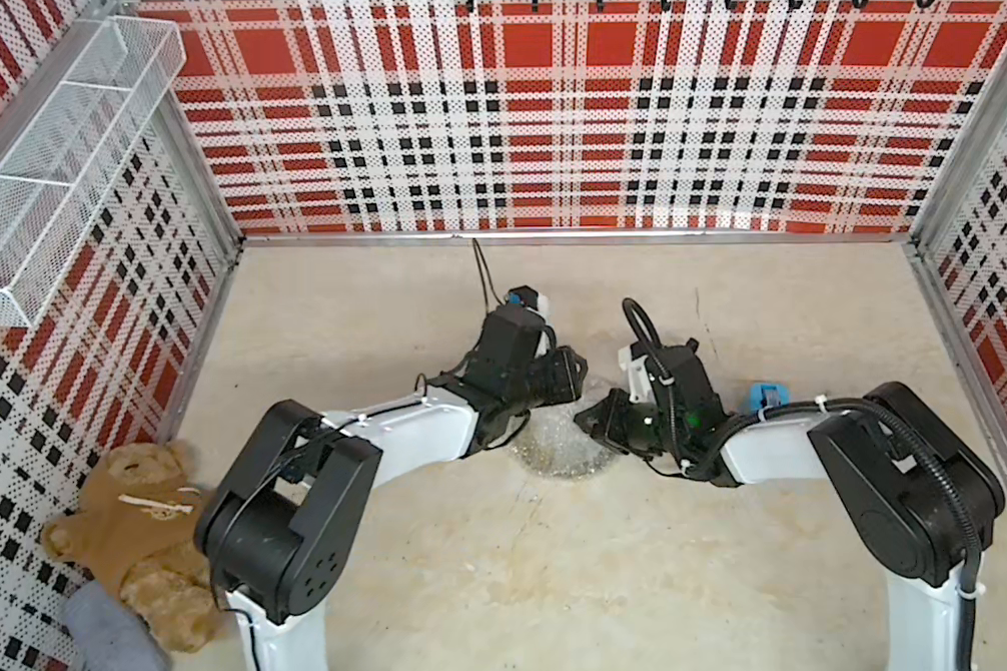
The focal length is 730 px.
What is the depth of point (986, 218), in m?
1.12
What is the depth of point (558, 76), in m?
1.05
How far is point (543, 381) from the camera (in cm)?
84.8
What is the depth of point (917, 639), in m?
0.60
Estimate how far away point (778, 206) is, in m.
1.26
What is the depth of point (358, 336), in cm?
110.8
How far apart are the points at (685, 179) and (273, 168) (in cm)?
67.0
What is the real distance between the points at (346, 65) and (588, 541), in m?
0.72
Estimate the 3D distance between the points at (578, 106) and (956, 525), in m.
0.77
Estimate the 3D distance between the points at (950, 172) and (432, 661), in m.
1.03
